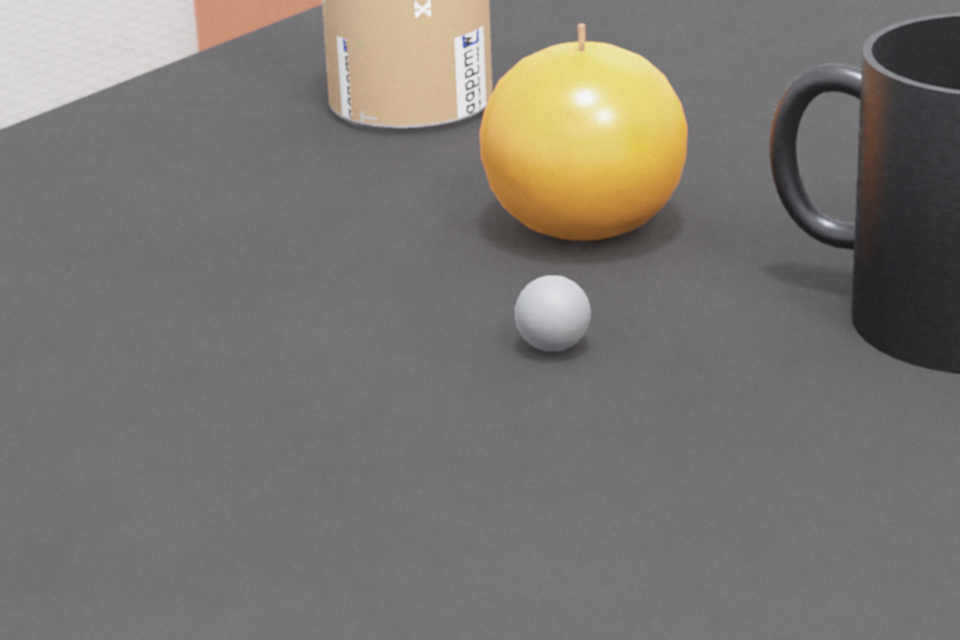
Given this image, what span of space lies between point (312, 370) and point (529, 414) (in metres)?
0.084

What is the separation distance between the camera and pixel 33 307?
82.6 centimetres

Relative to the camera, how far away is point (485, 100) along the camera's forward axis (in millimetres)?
989

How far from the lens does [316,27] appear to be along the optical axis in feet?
3.660

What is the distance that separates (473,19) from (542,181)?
0.163 meters

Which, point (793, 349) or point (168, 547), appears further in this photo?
point (793, 349)

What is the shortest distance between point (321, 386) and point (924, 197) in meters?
0.213

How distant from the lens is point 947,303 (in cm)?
74.1

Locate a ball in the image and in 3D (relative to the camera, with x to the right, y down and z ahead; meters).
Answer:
[552,313], at (0.025, -0.002, 0.761)

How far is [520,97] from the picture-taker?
83.1cm

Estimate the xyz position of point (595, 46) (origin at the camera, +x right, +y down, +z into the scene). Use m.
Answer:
(0.044, -0.105, 0.847)

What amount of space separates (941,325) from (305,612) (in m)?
0.249

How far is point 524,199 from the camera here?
836 millimetres

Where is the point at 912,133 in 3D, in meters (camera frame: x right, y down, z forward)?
(0.142, -0.061, 0.725)

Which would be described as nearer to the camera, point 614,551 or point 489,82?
point 614,551

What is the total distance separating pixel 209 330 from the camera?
803mm

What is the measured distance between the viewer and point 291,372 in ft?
2.526

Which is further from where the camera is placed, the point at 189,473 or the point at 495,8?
the point at 495,8
